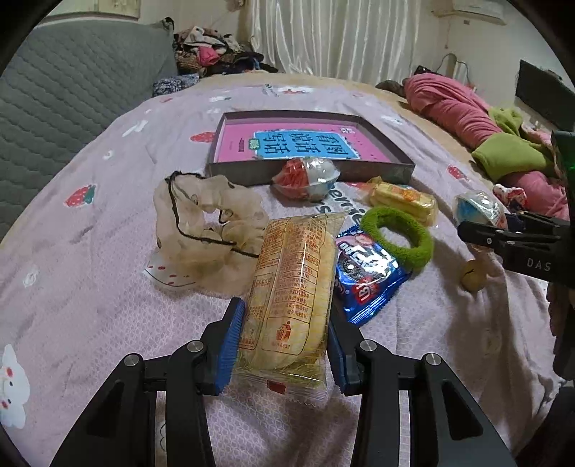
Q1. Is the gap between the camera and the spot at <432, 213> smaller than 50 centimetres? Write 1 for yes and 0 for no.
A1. 1

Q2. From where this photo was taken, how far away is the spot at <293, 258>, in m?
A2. 0.106

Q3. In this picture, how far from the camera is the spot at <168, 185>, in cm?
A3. 14.3

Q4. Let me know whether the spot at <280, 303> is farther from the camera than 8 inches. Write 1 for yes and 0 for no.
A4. 0

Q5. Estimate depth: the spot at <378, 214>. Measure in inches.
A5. 8.3

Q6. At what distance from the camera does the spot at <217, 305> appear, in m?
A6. 0.155

